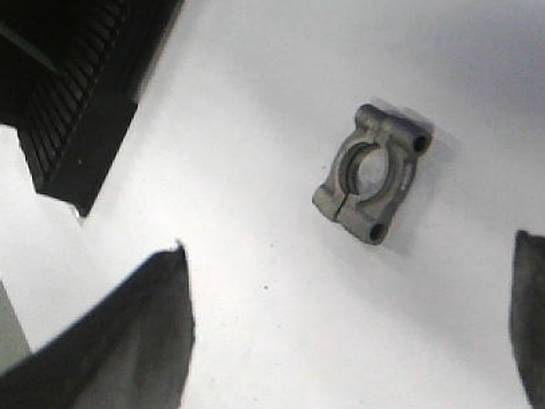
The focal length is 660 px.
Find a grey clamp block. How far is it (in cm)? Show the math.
Location: (366, 213)
Edge pixels: (344, 225), (399, 116)
Apparent span = sqrt((399 - 344)^2 + (225 - 116)^2) = 122 px
Real span ≈ 5.1 cm
Depth = focal length * real span / apparent span = 660 * 5.1 / 122 = 27.6 cm
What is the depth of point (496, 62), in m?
0.259
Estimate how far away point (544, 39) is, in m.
0.246
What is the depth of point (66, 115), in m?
0.466
